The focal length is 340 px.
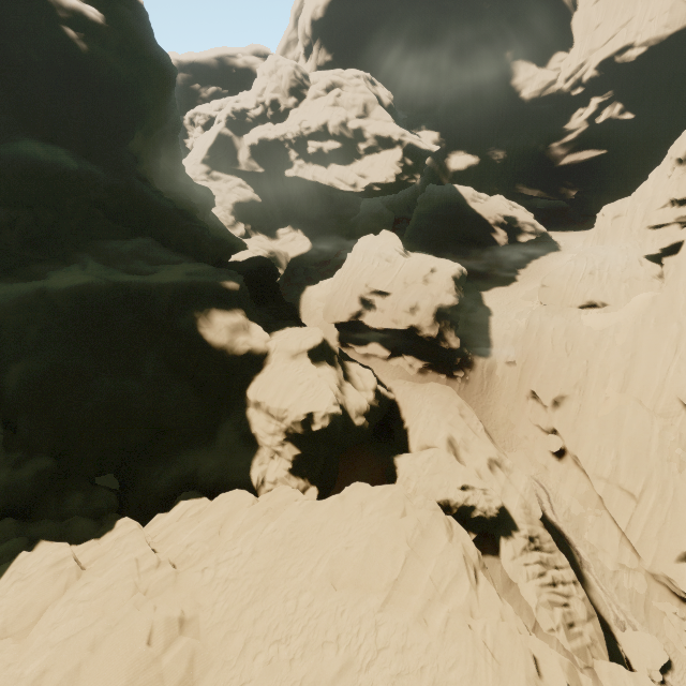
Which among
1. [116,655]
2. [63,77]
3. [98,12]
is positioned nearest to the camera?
[116,655]

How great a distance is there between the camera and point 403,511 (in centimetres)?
1650

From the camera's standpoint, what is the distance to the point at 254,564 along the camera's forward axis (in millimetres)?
13141

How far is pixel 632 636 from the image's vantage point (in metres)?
20.6

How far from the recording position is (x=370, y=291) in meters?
38.9

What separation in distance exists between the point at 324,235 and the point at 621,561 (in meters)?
52.2

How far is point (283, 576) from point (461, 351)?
96.7 ft

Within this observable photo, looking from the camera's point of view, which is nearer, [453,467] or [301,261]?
[453,467]

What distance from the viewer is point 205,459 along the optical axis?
20.3 meters

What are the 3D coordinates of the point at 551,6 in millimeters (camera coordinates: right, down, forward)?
(41103, -66251, 67625)

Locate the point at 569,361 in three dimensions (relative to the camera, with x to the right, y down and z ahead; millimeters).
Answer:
(19529, 1616, 29547)

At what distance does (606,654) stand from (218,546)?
2050cm

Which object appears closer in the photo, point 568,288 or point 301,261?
point 568,288

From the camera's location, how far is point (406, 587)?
44.1ft

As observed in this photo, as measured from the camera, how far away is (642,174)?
6412 centimetres

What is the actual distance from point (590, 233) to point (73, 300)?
60838 mm

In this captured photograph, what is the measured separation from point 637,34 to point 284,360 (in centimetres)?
8033

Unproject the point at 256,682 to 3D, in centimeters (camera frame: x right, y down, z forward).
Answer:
(-269, 1057, 1069)

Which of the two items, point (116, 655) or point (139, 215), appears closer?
point (116, 655)

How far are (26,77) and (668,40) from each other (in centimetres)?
8476

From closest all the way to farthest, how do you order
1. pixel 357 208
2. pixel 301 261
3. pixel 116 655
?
1. pixel 116 655
2. pixel 301 261
3. pixel 357 208

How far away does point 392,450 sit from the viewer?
29141mm

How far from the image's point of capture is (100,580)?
11953 millimetres
